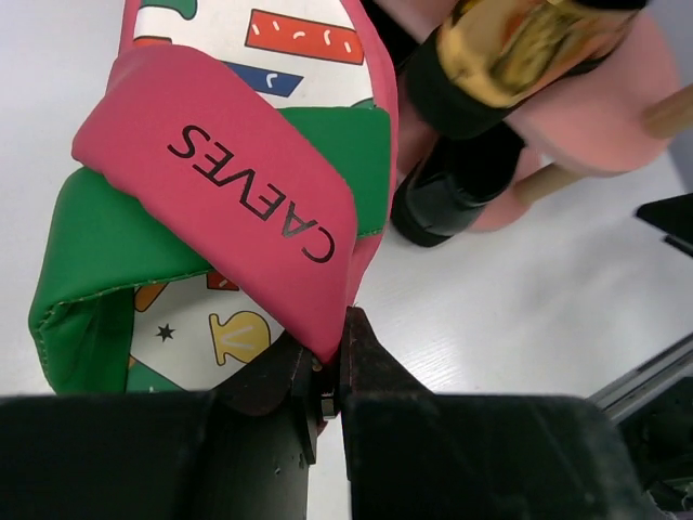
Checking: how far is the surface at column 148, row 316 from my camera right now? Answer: 0.133 metres.
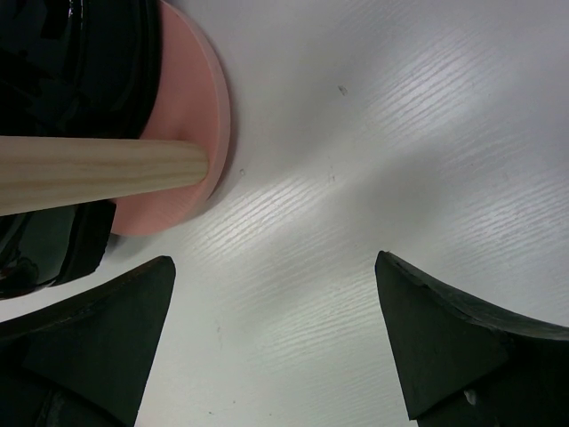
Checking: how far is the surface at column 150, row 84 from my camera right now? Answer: 0.239 metres.
